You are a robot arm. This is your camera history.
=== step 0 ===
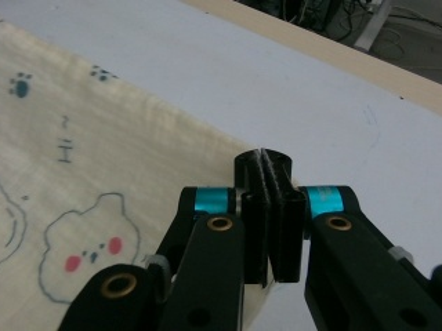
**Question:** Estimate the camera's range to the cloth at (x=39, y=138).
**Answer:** Approx. 6.7 in

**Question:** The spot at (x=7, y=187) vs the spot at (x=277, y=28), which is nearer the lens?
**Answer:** The spot at (x=7, y=187)

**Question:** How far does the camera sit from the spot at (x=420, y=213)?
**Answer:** Approx. 6.7 in

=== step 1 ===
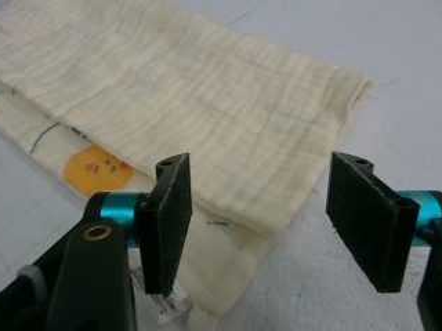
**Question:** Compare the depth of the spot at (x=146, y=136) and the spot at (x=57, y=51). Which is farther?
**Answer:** The spot at (x=57, y=51)

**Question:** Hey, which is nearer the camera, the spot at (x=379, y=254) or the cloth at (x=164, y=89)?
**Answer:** The spot at (x=379, y=254)

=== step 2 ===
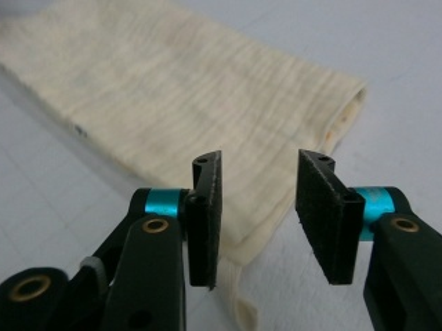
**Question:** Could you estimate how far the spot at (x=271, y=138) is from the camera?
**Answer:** Approx. 7.2 in

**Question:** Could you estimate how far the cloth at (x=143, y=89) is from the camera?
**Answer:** Approx. 8.7 in

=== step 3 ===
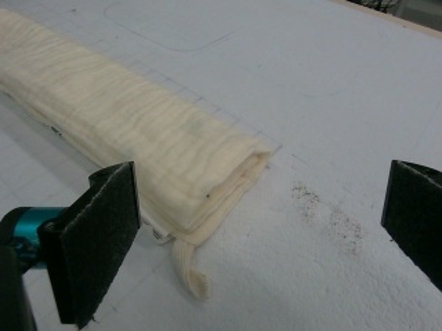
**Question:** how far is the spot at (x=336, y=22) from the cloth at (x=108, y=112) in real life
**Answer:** Approx. 11.3 in

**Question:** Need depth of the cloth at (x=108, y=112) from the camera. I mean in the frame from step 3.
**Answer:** Approx. 7.7 in

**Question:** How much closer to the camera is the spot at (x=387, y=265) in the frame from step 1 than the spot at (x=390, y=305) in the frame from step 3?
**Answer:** 2.9 in

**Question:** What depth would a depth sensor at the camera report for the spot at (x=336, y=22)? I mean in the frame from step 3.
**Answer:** Approx. 13.5 in

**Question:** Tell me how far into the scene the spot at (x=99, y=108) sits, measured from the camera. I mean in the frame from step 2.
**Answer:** Approx. 8.3 in

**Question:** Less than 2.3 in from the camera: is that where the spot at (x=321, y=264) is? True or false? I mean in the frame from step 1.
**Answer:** False

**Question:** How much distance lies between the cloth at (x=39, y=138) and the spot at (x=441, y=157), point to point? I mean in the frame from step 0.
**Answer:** Approx. 9.8 in

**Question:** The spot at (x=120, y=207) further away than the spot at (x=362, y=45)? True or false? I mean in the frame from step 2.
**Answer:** False

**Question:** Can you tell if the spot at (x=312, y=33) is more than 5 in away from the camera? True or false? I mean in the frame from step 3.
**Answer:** True

